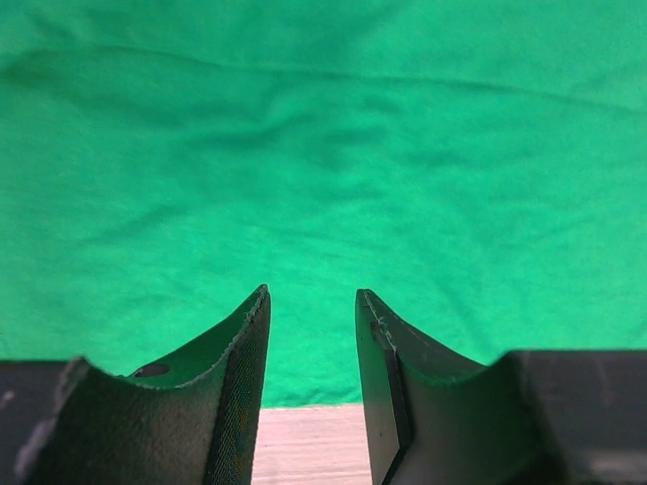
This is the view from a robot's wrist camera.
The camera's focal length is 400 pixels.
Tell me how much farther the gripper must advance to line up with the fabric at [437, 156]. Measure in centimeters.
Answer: Approx. 7.9 cm
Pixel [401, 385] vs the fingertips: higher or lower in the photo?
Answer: Lower
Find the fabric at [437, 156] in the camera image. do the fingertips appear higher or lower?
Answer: Lower
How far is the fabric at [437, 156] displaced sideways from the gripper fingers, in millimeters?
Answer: 60 mm to the right
